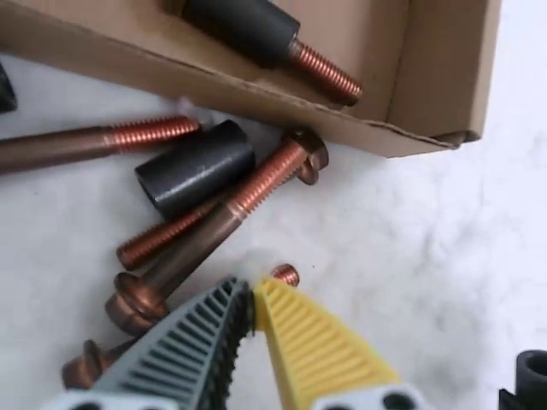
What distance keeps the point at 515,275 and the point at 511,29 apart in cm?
12.4

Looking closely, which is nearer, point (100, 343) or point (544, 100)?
point (100, 343)

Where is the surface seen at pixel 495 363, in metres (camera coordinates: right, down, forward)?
(0.100, 0.071, 0.174)

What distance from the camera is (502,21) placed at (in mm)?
196

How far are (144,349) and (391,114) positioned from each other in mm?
131

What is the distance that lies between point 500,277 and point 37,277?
0.188 metres

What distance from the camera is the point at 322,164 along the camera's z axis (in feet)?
0.471

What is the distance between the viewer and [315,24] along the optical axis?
16.0cm

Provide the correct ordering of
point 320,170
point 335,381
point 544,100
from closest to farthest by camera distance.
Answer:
point 335,381 → point 320,170 → point 544,100

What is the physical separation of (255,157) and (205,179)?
2.7 cm

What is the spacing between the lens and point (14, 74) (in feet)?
0.403

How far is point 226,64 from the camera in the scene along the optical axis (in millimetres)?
146

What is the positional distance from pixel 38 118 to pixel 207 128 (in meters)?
0.053

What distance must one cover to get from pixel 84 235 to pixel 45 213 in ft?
0.043

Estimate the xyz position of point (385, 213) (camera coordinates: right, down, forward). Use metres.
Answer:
(0.047, 0.003, 0.164)

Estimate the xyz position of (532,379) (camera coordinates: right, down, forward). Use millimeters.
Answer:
(89, 59, 132)

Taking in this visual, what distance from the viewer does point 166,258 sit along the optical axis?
12.4cm

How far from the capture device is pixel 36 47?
11.3cm

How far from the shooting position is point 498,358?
17.5cm

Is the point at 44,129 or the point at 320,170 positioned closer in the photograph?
the point at 44,129

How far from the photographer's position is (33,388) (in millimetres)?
116

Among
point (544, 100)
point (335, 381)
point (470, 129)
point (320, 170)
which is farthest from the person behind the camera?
point (544, 100)

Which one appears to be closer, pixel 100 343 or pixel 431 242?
pixel 100 343
